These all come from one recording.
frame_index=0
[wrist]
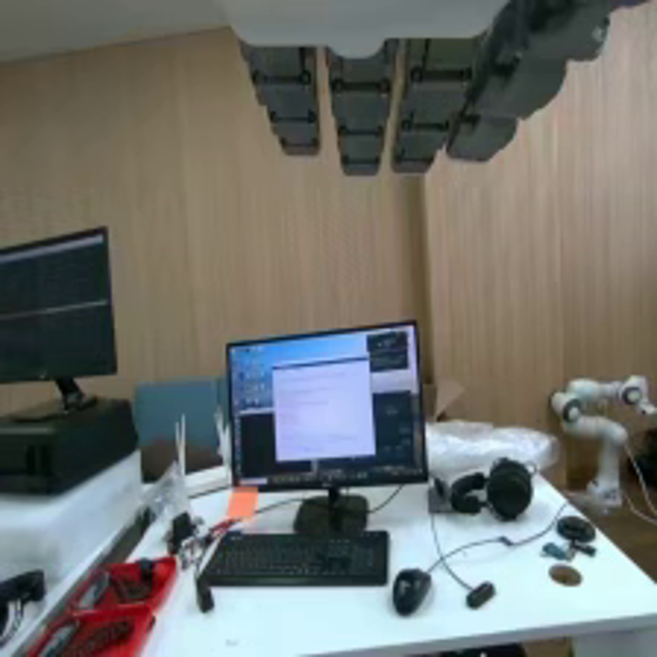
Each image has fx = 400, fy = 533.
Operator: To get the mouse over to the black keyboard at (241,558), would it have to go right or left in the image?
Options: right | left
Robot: left
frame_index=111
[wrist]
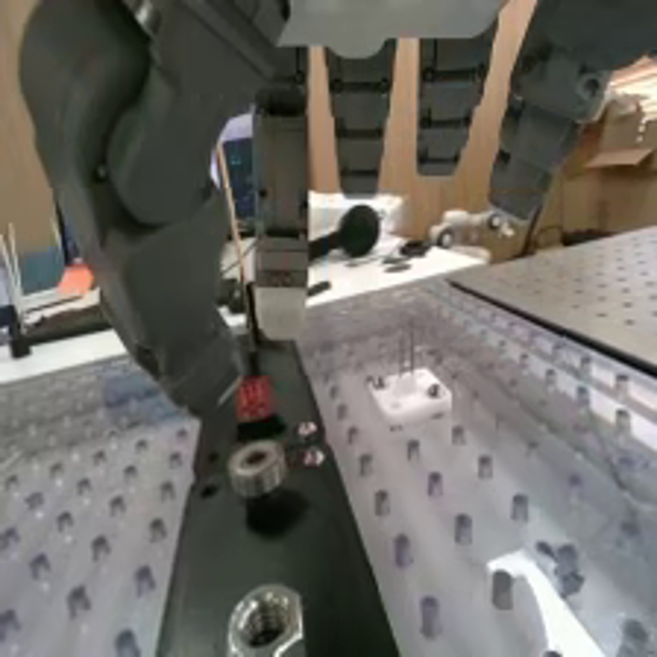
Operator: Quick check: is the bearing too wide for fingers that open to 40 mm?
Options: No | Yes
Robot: No
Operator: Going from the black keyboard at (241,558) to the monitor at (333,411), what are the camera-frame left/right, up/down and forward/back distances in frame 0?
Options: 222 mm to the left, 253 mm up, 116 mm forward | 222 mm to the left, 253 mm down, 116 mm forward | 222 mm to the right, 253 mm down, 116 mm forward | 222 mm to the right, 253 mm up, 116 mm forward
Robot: 222 mm to the right, 253 mm up, 116 mm forward
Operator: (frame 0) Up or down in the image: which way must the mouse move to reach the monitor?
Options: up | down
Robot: up
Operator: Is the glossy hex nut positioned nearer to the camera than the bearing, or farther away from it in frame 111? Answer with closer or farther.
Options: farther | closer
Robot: closer
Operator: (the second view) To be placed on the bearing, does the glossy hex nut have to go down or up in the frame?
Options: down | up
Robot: up
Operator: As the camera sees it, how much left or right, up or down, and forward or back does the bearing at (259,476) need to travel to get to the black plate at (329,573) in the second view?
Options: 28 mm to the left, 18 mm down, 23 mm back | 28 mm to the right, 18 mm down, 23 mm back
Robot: 28 mm to the right, 18 mm down, 23 mm back
